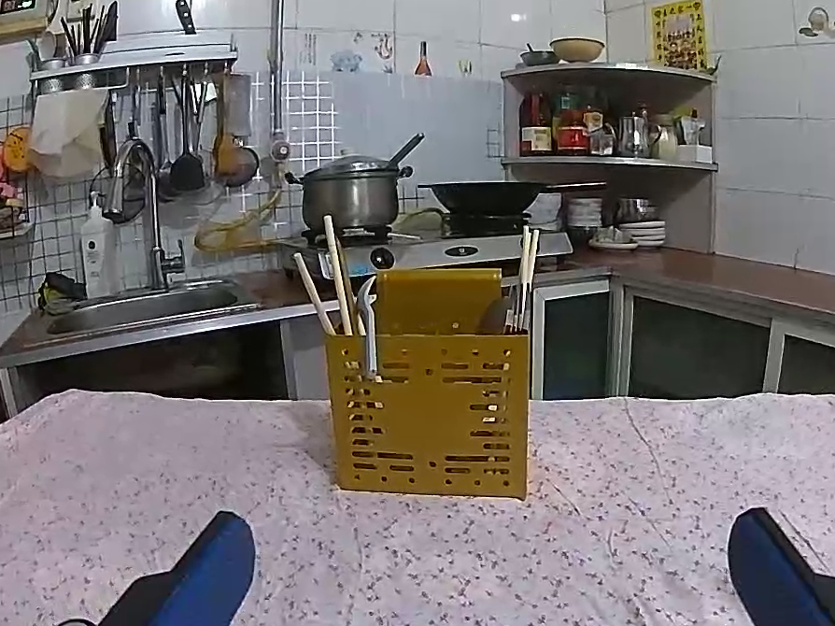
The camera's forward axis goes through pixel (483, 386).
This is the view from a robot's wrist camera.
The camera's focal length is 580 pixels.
Q: xyz of the bottle opener relative to the camera, in inches, axes x right, y up, z forward.
A: (-3.2, 0.7, 16.0)
